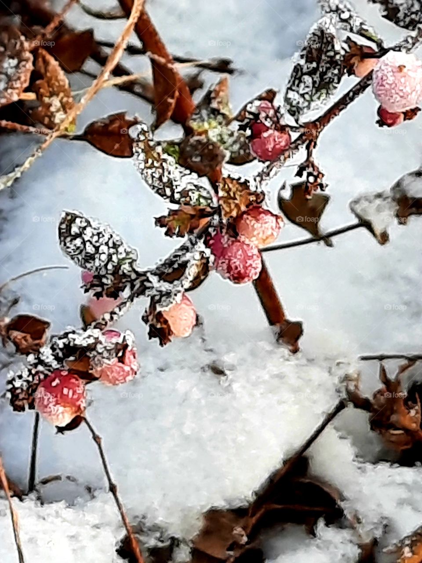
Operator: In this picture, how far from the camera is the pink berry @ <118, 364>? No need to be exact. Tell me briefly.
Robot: The camera sees the pink berry @ <118, 364> at a depth of 190 mm.
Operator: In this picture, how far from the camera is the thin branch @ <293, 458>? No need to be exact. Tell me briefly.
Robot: The camera sees the thin branch @ <293, 458> at a depth of 218 mm.
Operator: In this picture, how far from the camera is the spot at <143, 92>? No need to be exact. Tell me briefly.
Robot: The camera sees the spot at <143, 92> at a depth of 221 mm.
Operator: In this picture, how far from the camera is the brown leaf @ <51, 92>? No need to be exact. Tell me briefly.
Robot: The camera sees the brown leaf @ <51, 92> at a depth of 209 mm.
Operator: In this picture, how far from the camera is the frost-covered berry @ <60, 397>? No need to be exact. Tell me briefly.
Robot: The camera sees the frost-covered berry @ <60, 397> at a depth of 191 mm.
